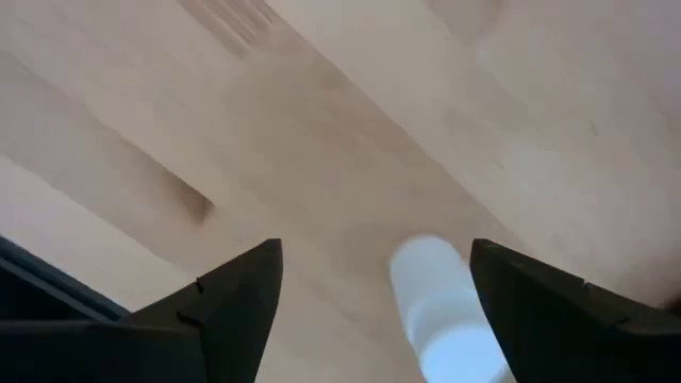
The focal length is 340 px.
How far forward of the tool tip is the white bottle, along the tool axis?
0.3 inches
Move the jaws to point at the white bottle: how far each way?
Right by 1.2 inches; down by 1.7 inches
